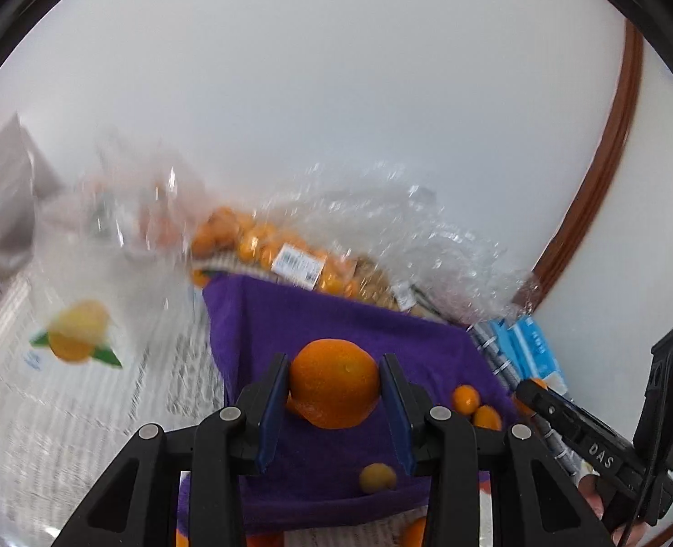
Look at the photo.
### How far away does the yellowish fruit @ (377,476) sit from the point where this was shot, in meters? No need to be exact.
0.15 m

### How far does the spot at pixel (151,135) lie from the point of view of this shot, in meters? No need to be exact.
0.29 m

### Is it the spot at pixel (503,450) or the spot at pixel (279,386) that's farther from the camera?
the spot at pixel (279,386)

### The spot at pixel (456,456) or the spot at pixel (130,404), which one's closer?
the spot at pixel (456,456)

